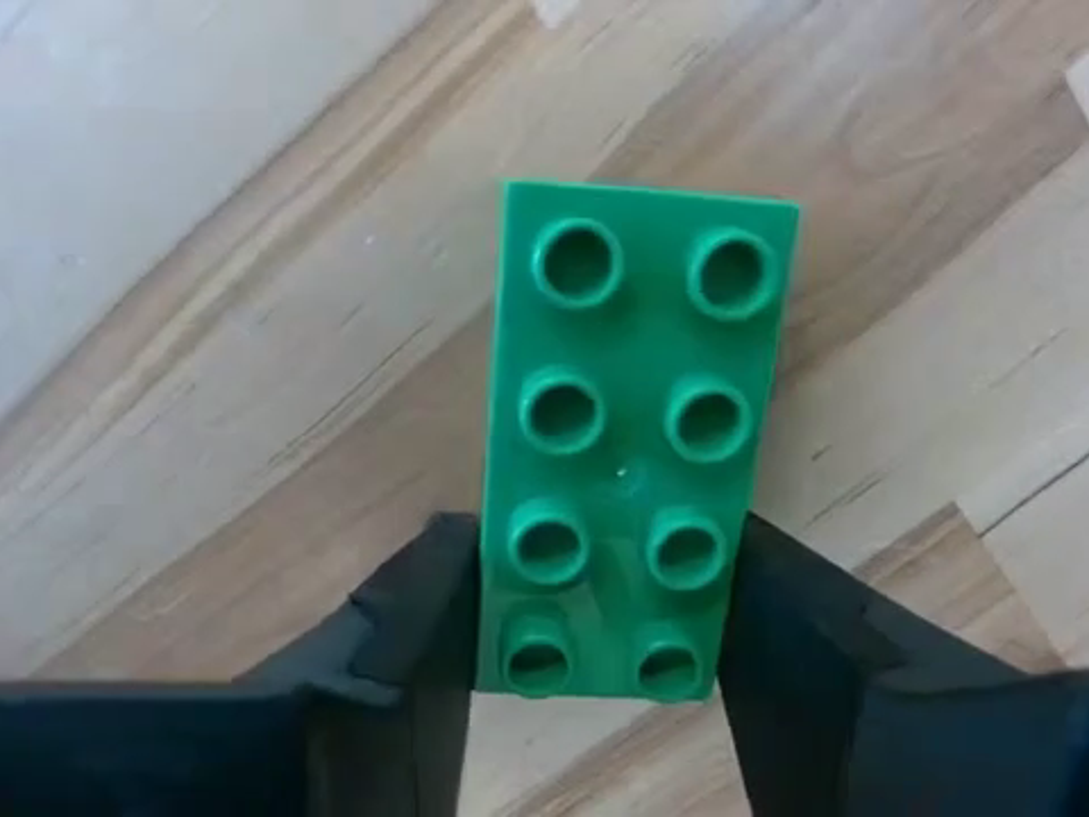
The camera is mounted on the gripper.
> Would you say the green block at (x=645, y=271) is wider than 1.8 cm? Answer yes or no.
yes
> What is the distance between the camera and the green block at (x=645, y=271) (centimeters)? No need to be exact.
8 cm
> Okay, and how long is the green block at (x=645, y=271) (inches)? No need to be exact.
2 in
